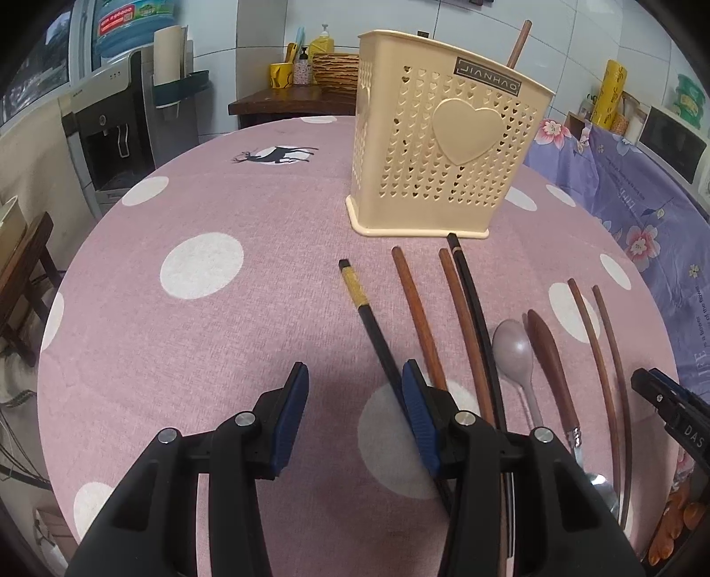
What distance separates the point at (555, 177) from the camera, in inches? I'd say 22.6 inches.
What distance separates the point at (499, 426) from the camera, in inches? I'd say 4.9 inches.
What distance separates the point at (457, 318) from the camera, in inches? I'd say 6.9 inches.
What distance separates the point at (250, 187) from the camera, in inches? I'd say 10.0 inches.
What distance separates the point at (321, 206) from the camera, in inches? I'd say 9.4 inches.
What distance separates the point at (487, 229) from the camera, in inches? I'd say 9.4 inches.
